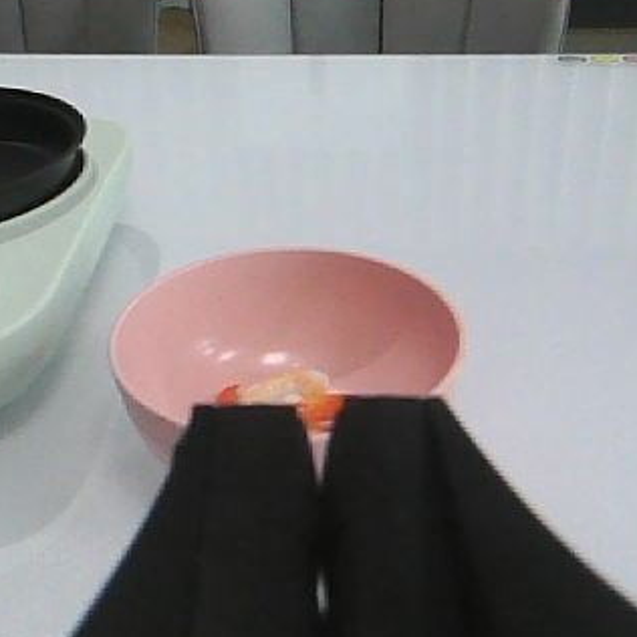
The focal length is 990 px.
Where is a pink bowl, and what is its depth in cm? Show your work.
Position in the image: (246, 317)
Edge pixels: (115, 375), (445, 299)
Size in the image = √((445 − 115)² + (375 − 299)²) = 339 px
Physical size ≈ 13.2 cm
Depth = focal length × physical size / size in the image = 990 × 13.2 / 339 = 38.5 cm
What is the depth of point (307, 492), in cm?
9.4
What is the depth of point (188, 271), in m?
0.409
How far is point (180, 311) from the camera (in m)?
0.402
